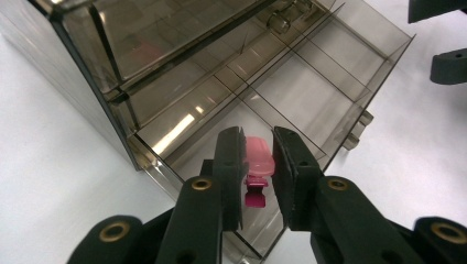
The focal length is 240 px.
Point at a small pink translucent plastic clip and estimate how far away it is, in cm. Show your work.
Location: (260, 160)
Opposite edges: (257, 207), (261, 139)
Apparent size = √((261 - 257)² + (207 - 139)²) = 68 px
Physical size ≈ 2.7 cm
Distance = focal length × physical size / apparent size = 240 × 2.7 / 68 = 9.5 cm
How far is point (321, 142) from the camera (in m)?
0.170
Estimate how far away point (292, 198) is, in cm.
7.5
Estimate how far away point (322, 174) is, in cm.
7.5
